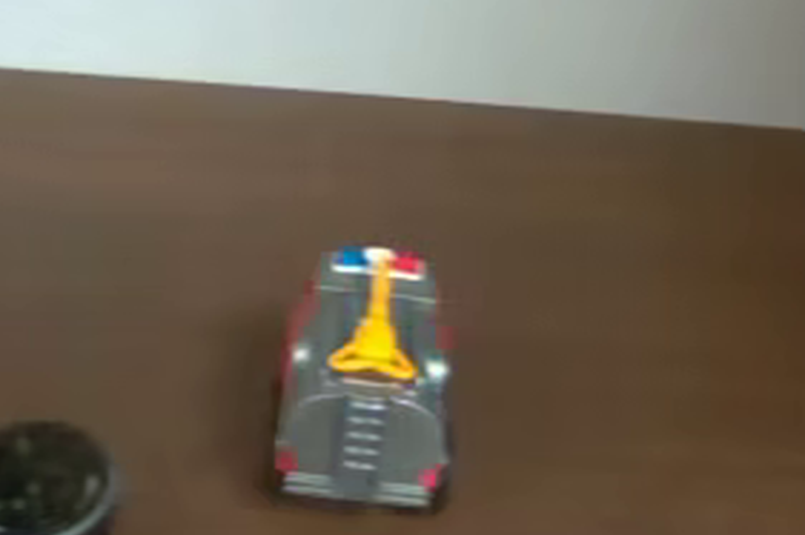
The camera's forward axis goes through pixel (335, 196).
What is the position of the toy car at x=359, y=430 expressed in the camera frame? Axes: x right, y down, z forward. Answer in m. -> (0.007, 0.067, 0.268)
